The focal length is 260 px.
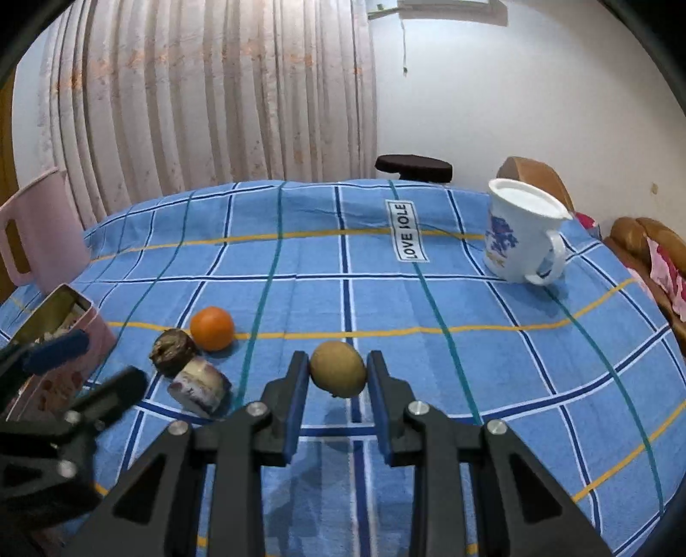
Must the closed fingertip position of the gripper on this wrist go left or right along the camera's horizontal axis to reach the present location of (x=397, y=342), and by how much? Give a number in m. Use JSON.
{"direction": "right", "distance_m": 0.045}

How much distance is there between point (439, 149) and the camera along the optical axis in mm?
1983

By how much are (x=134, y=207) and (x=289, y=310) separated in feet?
1.32

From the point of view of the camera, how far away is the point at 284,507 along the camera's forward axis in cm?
10.0

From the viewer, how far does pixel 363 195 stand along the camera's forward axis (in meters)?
0.32

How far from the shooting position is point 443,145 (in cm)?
193.6

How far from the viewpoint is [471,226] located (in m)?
0.30

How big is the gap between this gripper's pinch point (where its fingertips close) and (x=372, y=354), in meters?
0.02

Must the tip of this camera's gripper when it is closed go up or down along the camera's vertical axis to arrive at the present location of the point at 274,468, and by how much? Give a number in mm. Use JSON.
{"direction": "down", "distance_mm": 60}

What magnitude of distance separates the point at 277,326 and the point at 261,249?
133mm

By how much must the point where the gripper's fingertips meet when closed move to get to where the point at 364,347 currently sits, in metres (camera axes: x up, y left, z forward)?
(-0.003, -0.020, 0.056)

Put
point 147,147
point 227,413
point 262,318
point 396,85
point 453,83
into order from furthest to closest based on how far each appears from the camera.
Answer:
point 396,85 > point 453,83 > point 147,147 > point 262,318 > point 227,413

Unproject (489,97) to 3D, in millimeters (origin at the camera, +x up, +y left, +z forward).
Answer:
(1625, -1287, 1433)

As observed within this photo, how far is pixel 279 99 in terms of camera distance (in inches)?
46.78

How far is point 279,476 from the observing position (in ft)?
0.38

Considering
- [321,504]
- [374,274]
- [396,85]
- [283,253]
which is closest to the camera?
[321,504]

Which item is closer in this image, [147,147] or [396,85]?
[147,147]

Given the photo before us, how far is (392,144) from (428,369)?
252.4 centimetres

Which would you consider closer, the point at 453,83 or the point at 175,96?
the point at 175,96

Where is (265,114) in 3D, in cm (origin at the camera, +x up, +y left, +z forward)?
(98.6, 38.4, 116.7)

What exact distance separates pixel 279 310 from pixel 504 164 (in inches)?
65.05

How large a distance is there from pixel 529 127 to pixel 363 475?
2.51 meters

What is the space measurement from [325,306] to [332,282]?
0.114 ft

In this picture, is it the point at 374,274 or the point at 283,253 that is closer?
the point at 374,274

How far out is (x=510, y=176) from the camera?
1.06m

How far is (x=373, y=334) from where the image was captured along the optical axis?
0.20 metres

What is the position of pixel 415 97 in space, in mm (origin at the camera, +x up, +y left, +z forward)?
(1750, -722, 1787)
